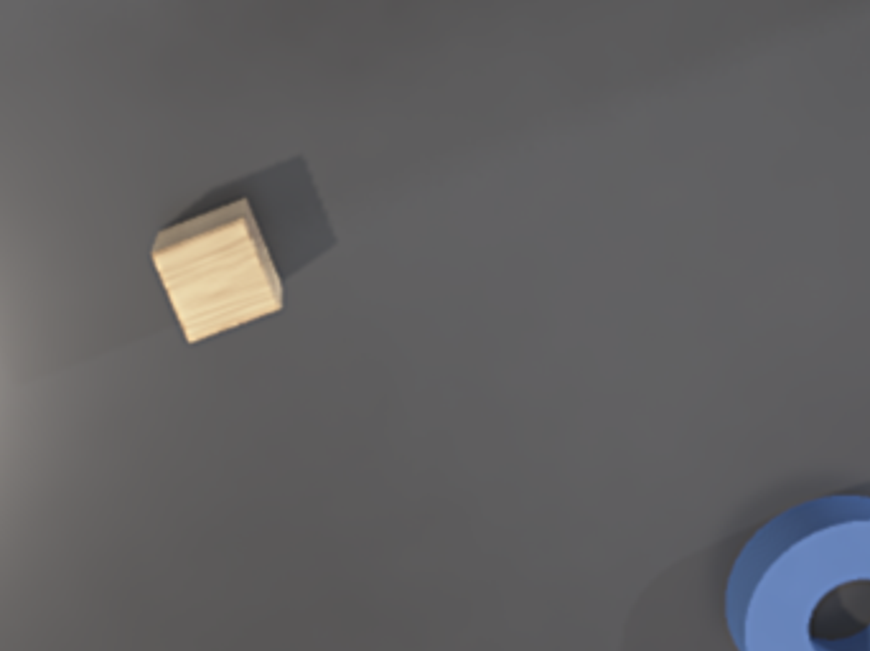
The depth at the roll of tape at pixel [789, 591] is 0.43 m.
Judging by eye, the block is 0.40 m from the camera.
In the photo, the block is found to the left of the gripper.
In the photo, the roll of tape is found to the right of the gripper.
